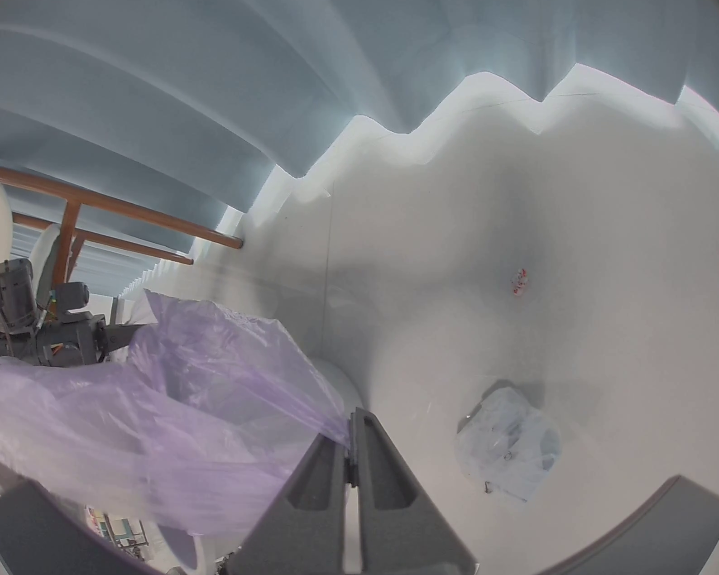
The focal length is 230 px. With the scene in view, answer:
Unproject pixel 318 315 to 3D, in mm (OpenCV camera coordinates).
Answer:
(-65, 43, 366)

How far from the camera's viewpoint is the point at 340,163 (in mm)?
402

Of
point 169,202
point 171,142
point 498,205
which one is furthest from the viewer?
point 169,202

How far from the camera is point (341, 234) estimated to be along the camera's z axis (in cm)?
36.9

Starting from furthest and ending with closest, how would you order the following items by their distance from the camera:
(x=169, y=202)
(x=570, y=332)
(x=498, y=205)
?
(x=169, y=202)
(x=498, y=205)
(x=570, y=332)

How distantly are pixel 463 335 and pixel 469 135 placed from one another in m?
0.273

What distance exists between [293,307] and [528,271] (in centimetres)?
34.8

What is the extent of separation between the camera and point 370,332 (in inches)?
12.45

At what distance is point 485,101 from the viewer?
0.912ft

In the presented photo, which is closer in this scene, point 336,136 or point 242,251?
point 336,136

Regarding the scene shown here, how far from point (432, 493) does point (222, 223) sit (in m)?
0.756

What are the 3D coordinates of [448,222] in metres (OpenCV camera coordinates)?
(0.110, -0.081, 0.279)

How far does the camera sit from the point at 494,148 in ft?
0.860

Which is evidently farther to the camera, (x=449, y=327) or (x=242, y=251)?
(x=242, y=251)

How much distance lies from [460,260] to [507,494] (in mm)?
236

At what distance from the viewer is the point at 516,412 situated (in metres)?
0.180

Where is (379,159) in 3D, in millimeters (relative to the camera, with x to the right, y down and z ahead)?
(33, -208, 356)

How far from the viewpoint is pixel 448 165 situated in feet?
0.957

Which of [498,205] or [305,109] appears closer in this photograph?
[498,205]

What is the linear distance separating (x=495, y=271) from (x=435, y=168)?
0.164m

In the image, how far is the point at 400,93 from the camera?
254 mm

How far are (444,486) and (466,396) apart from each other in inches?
4.61

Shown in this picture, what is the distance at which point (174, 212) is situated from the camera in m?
0.502
